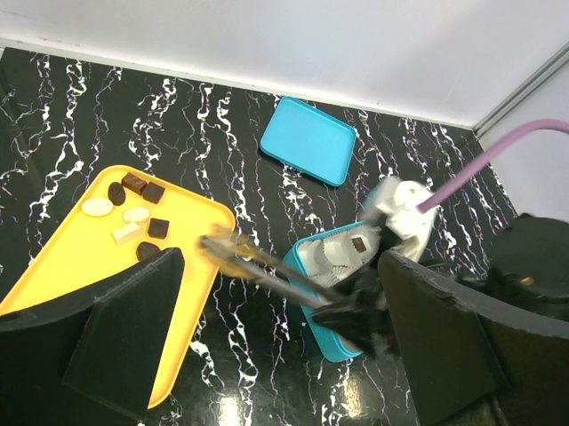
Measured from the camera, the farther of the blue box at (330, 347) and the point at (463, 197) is the point at (463, 197).
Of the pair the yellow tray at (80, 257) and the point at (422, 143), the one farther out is the point at (422, 143).
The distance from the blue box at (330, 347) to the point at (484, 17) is 73.3 cm.
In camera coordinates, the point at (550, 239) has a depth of 20.7 cm.
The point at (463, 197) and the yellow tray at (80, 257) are 78.9 cm apart.
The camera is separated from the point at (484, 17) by 71.6 cm.
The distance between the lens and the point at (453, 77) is 84.9 cm.
